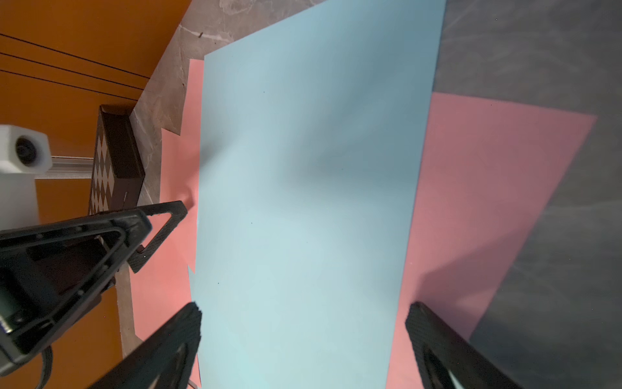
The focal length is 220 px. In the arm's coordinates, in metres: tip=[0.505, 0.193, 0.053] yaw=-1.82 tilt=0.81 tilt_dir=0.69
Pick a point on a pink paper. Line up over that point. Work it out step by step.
Pink paper: at (500, 149)
Where the gripper would land: (349, 283)
Gap right in the image ≈ 0.063 m
Gap up in the image ≈ 0.066 m
Image right, in the arm's axes = (cos(yaw), sin(yaw)) = (cos(-1.82), sin(-1.82)) = (-0.247, -0.969)
Image up, in the arm's axes = (-sin(yaw), cos(yaw)) = (0.969, -0.247)
Move = gap right * image right + gap up * image up = 0.063 * (-0.247, -0.969) + 0.066 * (0.969, -0.247) = (0.048, -0.077) m
Target = tip + move = (0.505, 0.193) + (0.048, -0.077) = (0.553, 0.116) m
Distance to move = sqrt(0.048^2 + (-0.077)^2) = 0.091 m
Already lined up (within 0.02 m)? 0.091 >= 0.02, so no
